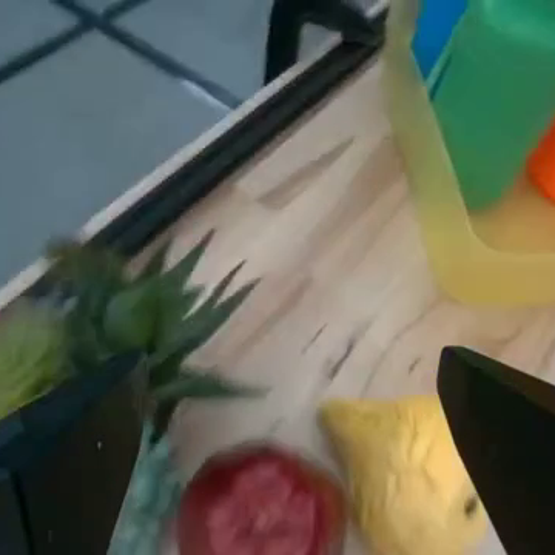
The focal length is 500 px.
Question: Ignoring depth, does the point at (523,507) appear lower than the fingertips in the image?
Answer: Yep

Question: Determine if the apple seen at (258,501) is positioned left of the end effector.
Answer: Yep

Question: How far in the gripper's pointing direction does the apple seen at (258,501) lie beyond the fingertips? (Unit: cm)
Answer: 5.0cm

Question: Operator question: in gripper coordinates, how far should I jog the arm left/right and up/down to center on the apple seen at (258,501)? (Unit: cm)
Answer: Left by 1.0cm, down by 8.5cm

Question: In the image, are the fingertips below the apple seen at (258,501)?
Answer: Nope

